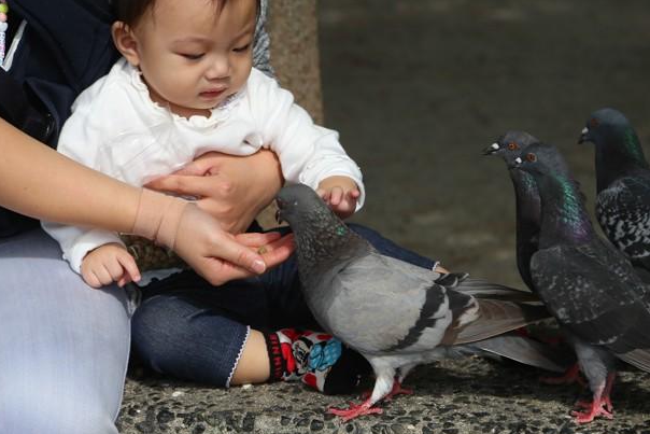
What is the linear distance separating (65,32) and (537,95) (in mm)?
9097

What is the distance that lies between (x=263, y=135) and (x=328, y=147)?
0.47ft

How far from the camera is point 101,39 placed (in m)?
5.36

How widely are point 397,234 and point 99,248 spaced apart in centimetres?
587

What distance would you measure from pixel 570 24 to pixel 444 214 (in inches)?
218

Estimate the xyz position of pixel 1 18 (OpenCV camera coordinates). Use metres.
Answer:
(-0.65, -0.40, 5.23)

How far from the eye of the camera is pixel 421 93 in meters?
14.5

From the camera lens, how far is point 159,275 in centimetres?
590

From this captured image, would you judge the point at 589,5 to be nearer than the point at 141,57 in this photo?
No

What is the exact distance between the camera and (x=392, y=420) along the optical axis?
17.4ft

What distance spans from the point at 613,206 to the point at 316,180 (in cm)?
91

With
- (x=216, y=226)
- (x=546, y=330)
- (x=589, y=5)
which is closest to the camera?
(x=216, y=226)

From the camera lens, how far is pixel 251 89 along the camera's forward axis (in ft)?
18.4

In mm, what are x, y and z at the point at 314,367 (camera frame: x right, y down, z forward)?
(-22, 327, 5671)

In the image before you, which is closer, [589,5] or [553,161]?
[553,161]

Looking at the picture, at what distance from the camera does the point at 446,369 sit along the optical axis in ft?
19.7

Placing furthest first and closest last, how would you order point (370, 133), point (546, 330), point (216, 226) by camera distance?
1. point (370, 133)
2. point (546, 330)
3. point (216, 226)

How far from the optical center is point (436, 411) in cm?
540

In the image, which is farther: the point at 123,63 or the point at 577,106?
the point at 577,106

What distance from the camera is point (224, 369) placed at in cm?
559

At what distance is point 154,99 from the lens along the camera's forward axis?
213 inches

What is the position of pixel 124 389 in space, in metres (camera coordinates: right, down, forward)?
(-0.42, 0.36, 5.50)

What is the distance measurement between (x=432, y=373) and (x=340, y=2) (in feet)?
38.8
